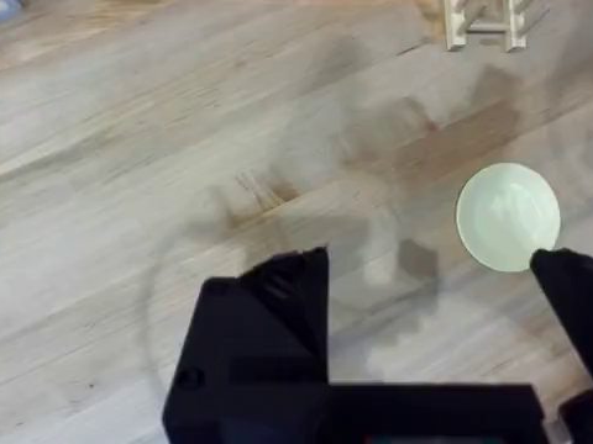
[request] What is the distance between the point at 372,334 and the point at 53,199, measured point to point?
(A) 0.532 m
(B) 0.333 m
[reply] B
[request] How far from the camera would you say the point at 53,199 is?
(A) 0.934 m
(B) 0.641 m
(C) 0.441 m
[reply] C
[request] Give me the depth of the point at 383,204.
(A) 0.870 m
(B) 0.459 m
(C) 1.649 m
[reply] B
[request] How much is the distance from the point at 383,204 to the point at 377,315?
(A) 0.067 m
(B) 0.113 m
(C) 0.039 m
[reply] B
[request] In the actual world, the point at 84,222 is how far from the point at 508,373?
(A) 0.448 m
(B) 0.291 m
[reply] A
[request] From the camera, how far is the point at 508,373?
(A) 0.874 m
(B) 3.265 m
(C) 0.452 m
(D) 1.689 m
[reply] C
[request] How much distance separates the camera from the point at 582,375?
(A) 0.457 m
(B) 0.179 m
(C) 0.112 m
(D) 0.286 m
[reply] A
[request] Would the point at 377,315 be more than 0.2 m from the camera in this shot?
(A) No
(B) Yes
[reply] B
